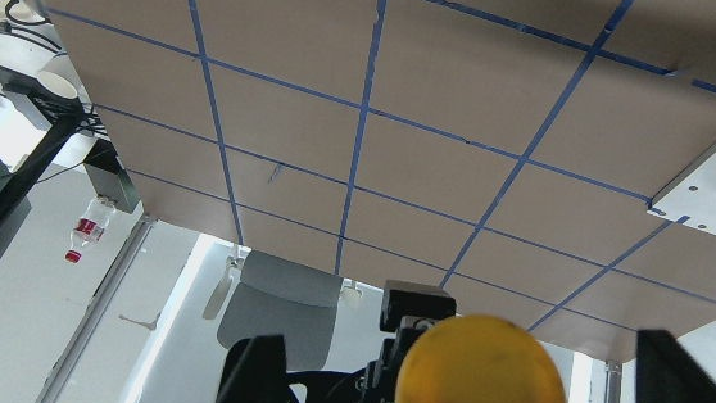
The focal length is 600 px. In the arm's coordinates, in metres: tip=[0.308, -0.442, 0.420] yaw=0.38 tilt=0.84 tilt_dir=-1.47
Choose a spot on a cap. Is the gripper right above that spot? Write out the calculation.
Cap: at (481, 379)
Going straight down, the gripper lands at: (459, 336)
Offset right in the image ≈ 0.008 m
Offset up in the image ≈ -0.001 m
Image right, in the arm's axes = (cos(yaw), sin(yaw)) = (cos(0.38), sin(0.38)) = (0.929, 0.371)
Image up, in the arm's axes = (-sin(yaw), cos(yaw)) = (-0.371, 0.929)
Move = offset right × image right + offset up × image up = 0.008 × (0.929, 0.371) + (-0.001) × (-0.371, 0.929) = (0.008, 0.002) m
Goal = tip + move = (0.308, -0.442) + (0.008, 0.002) = (0.316, -0.440) m
Length of the move = √(0.008² + 0.002²) = 0.008 m
Lined up (within 0.02 m)? 0.008 < 0.02, so yes
